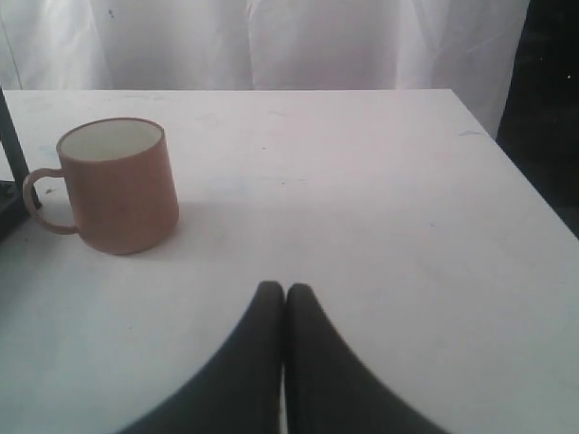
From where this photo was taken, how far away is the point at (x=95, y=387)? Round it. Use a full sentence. From the lens, the point at (x=95, y=387) is about 29 cm away.
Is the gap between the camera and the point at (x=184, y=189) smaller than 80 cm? Yep.
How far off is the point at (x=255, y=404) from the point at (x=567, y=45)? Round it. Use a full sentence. The direct distance between the point at (x=567, y=45) and the point at (x=255, y=404) works out to 118 cm.
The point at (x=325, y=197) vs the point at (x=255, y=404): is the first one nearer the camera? Nope.
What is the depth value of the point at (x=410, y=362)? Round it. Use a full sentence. The camera is separated from the point at (x=410, y=362) by 31 cm.
